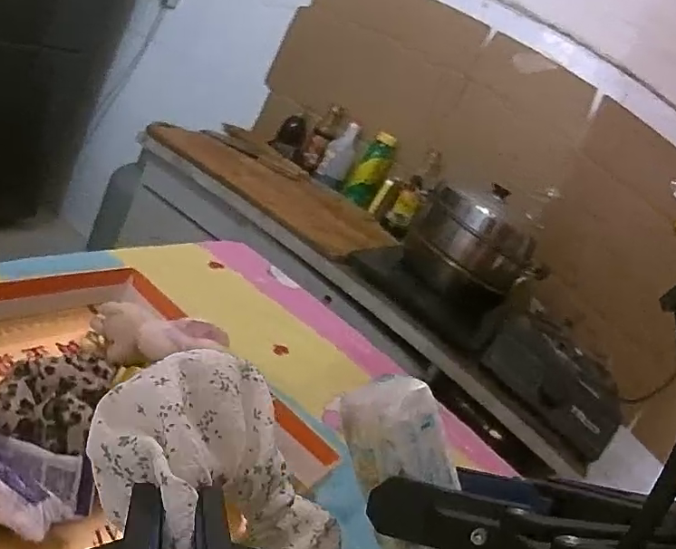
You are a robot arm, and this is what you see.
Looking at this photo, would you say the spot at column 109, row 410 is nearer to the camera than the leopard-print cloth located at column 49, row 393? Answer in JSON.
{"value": true}
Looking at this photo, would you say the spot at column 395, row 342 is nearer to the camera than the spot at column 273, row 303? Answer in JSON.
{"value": false}
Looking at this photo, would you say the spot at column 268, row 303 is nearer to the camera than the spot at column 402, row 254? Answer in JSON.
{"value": true}
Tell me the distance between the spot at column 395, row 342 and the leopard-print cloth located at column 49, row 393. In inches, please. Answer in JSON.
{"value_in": 33.5}
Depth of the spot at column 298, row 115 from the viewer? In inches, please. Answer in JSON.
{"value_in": 67.1}
